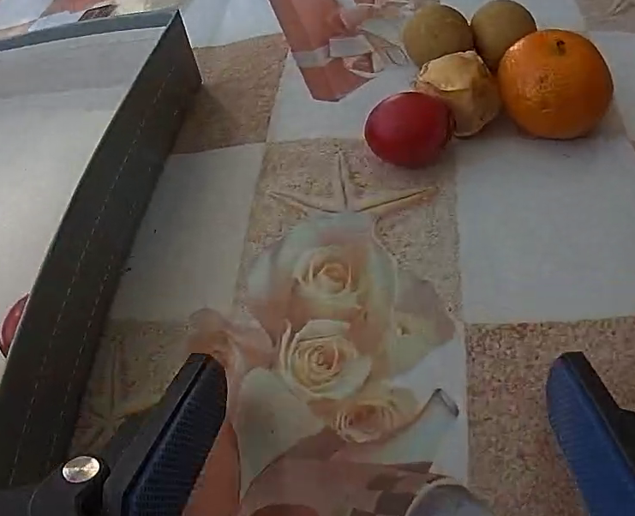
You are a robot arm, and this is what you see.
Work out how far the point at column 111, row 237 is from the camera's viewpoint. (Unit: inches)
approximately 6.0 inches
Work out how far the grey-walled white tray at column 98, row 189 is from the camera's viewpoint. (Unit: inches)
approximately 5.7 inches
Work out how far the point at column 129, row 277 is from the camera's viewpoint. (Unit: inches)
approximately 6.3 inches
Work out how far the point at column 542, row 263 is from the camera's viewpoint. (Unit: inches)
approximately 5.4 inches
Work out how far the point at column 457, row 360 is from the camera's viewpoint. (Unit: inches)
approximately 5.0 inches
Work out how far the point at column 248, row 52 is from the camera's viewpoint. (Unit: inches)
approximately 8.3 inches
